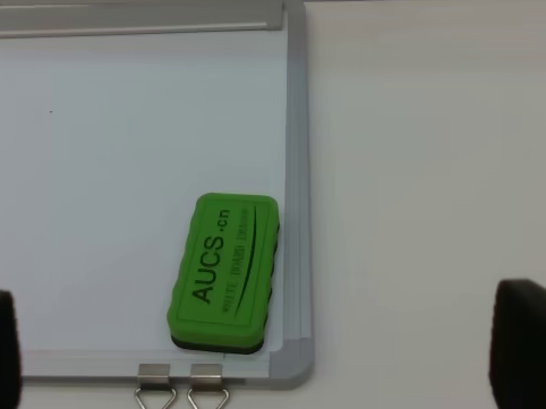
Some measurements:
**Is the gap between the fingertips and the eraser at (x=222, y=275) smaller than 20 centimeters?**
No

